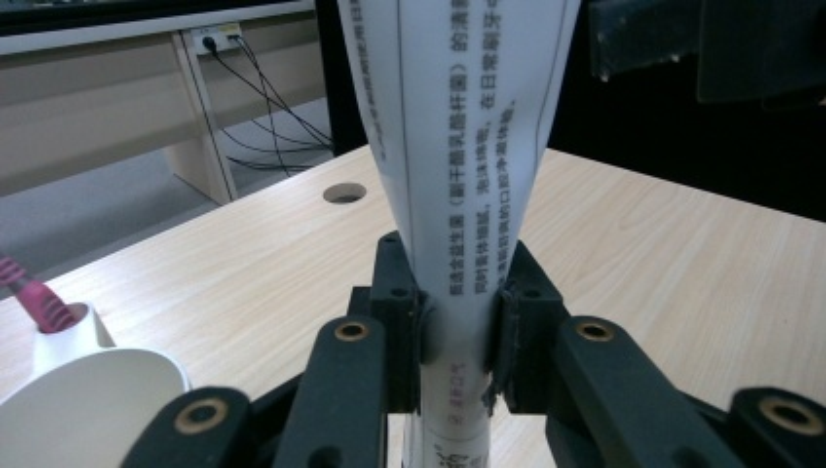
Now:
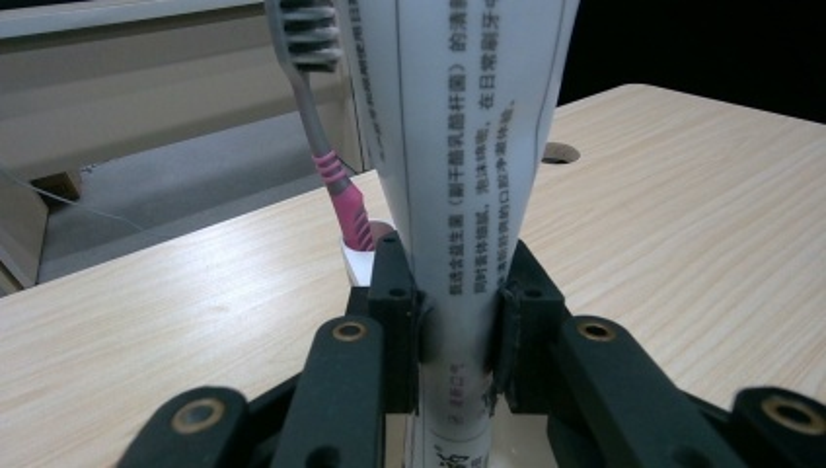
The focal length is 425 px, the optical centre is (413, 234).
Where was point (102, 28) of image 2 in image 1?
out of view
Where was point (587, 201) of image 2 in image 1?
[359, 237]
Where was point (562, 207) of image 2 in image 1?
[336, 244]
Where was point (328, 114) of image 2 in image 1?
[187, 151]
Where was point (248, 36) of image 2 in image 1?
[78, 77]
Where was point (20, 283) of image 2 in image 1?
out of view
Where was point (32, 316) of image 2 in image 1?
out of view
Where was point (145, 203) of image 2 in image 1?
out of view
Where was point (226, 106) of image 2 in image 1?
[61, 152]
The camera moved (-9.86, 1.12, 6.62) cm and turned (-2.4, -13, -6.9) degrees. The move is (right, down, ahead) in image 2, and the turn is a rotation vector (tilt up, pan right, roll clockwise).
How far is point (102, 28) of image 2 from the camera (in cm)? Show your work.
In image 1: out of view, so can't triangulate
Depth by eye ≈ 112.4 cm
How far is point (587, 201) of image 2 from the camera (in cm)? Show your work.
In image 1: (359, 237)
Lens distortion: small
Corrected for the turn = (359, 237) rotated by (2.4, 13, 6.9) degrees = (457, 218)
Disparity in x = 457 - 587 = -130 px
Pixels from centre = 457 - 413 = 44 px
Depth = (focal length × move right - pixels from centre × move ahead) / disparity = (425 × (-9.86) - 44 × 6.62) / (-130) = (-4190.5 - 291.28) / (-130) = -4481.78 / (-130) = 34.5 cm
